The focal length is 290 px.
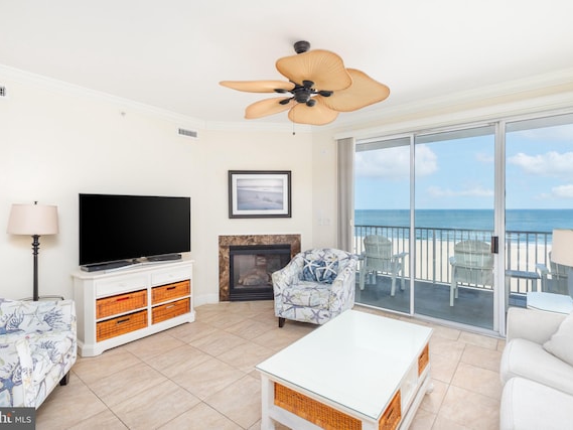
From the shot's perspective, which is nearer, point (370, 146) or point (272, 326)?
point (272, 326)

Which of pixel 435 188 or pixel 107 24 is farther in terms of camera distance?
pixel 435 188

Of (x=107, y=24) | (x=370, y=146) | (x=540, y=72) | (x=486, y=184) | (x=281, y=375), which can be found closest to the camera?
(x=281, y=375)

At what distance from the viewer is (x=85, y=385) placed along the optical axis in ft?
7.57

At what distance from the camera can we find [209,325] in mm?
3489

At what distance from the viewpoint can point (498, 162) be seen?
10.1ft

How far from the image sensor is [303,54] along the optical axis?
1.54m

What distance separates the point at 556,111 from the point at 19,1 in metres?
4.30

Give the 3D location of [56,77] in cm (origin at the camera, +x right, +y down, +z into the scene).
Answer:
(-218, -131, 280)

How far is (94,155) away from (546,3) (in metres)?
3.99

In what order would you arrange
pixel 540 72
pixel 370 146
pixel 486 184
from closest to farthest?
1. pixel 540 72
2. pixel 486 184
3. pixel 370 146

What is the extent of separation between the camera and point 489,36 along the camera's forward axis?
2.16 m

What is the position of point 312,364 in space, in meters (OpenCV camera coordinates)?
(0.16, 0.91, 1.79)

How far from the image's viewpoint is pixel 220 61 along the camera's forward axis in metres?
2.55

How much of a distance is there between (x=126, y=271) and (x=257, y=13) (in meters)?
2.61

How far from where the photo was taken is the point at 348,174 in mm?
4081

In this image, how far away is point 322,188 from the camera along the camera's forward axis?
174 inches

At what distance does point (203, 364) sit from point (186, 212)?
6.05 ft

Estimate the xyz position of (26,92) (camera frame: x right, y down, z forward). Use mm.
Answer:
(-2420, -1145, 2747)

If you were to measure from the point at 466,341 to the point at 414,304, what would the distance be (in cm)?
78

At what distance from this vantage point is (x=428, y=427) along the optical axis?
1853 mm

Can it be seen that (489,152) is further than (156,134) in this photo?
No

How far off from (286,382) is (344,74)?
1.75 m
